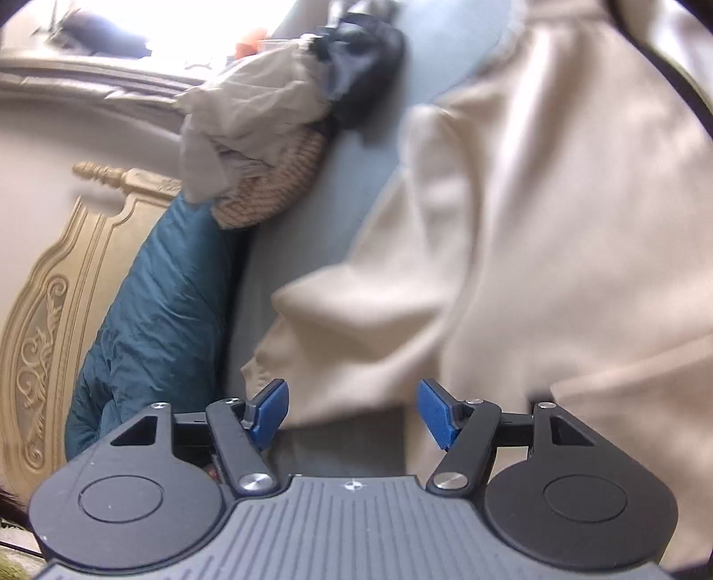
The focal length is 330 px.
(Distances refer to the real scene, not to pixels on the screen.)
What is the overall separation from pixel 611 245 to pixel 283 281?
43.0cm

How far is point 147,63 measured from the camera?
112.5cm

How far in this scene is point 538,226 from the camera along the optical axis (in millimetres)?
165

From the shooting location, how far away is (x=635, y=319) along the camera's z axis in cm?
11.3

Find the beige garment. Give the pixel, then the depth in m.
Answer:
(512, 249), 0.177 m

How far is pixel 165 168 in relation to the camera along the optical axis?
1.27m

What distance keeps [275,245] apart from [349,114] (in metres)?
0.27

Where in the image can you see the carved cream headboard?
(48, 335)

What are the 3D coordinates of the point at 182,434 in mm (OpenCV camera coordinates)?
(-47, 35, 77)

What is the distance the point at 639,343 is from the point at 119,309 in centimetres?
95.2

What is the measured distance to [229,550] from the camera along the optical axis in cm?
3.9

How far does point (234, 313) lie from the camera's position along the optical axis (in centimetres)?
69.2

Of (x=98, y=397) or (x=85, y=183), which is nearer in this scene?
(x=98, y=397)

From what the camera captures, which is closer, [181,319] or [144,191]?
[181,319]

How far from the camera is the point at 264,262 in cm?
58.4

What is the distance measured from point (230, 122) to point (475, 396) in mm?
536

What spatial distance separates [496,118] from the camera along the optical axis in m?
0.19

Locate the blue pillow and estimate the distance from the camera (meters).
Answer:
[156, 312], 0.632 meters

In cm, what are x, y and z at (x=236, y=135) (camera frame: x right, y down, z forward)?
(-20.0, -28.9, 48.5)

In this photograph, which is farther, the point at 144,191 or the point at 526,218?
the point at 144,191
